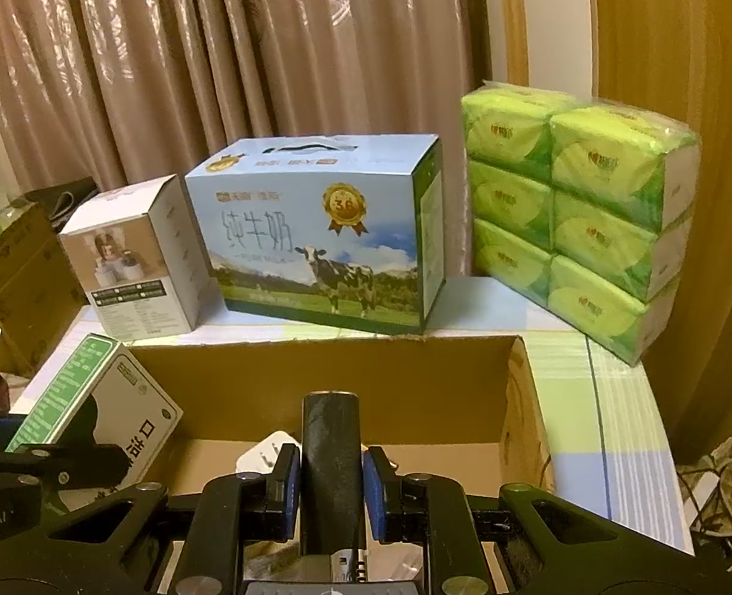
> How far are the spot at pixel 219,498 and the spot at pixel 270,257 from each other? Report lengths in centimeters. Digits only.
45.8
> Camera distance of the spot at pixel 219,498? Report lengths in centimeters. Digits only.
8.0
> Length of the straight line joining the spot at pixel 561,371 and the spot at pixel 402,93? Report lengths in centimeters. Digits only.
105.7
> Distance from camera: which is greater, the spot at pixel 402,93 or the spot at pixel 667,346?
spot at pixel 402,93
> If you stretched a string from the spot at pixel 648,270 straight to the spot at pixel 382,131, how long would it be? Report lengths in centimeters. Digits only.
105.3
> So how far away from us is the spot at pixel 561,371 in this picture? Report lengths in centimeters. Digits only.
45.4
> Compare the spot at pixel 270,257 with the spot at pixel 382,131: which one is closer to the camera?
spot at pixel 270,257
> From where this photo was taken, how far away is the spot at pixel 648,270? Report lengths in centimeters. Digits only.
37.7
